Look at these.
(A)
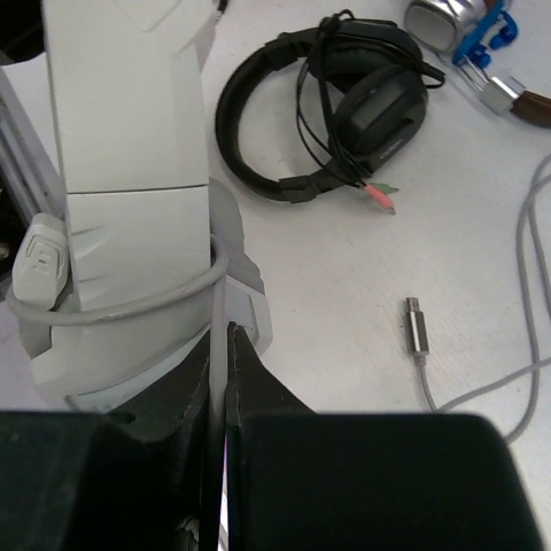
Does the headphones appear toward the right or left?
Right.
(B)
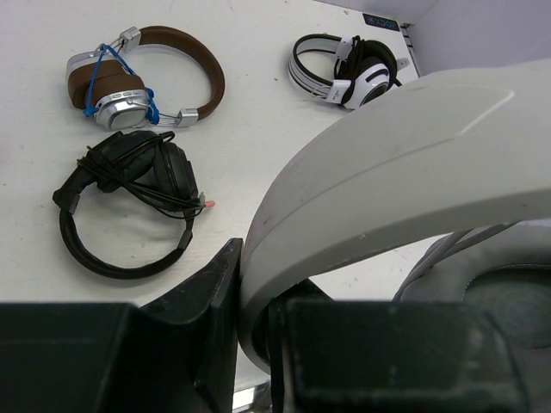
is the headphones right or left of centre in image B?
Left.
